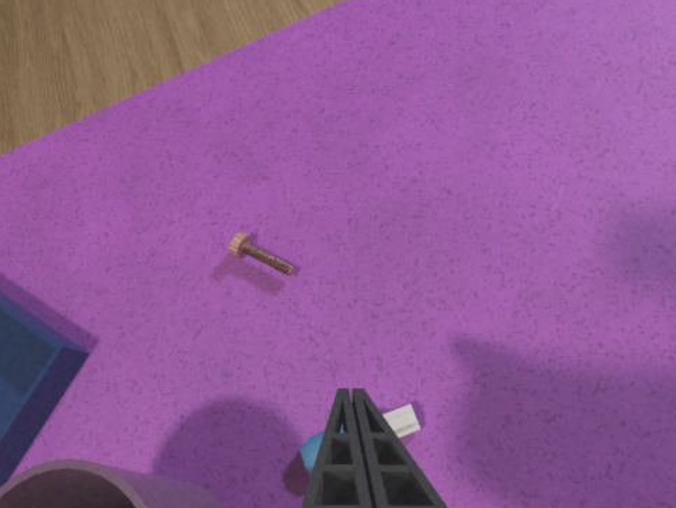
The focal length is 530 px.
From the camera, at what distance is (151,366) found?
11.51 inches

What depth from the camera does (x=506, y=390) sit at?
0.853 ft

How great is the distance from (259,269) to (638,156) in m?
0.210

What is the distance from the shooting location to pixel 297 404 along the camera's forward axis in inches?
10.75

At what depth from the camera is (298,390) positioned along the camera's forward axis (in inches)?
10.83

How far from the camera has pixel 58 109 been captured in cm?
134.1

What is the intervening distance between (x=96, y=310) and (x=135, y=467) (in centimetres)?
9.2

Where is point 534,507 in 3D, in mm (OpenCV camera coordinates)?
(84, 109, 243)

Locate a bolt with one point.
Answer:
(246, 248)

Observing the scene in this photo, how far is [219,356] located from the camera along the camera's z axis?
28.8 cm

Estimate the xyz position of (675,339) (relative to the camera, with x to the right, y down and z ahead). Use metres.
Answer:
(0.152, 0.038, 0.256)

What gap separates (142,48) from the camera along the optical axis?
1361 millimetres

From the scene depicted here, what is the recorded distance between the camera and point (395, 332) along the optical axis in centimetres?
27.7
